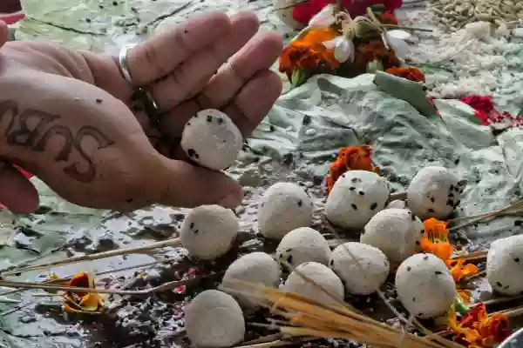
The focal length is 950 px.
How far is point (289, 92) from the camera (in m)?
0.818
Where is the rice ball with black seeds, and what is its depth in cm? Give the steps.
Pixel: (356, 198)
Opposite edges: (329, 220), (383, 177)
Size in pixels = sqrt((383 - 329)**2 + (220 - 177)**2) = 69 px
True size ~ 4.7 cm
Distance = focal length * true size / size in pixels = 950 * 4.7 / 69 = 64.7 cm
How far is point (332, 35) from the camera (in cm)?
85.1
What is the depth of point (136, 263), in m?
0.649
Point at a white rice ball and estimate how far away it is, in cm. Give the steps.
Pixel: (425, 285)
Opposite edges: (410, 257), (440, 314)
Size in pixels = sqrt((440 - 410)**2 + (314 - 257)**2) = 64 px
True size ~ 4.0 cm
Distance = focal length * true size / size in pixels = 950 * 4.0 / 64 = 59.4 cm
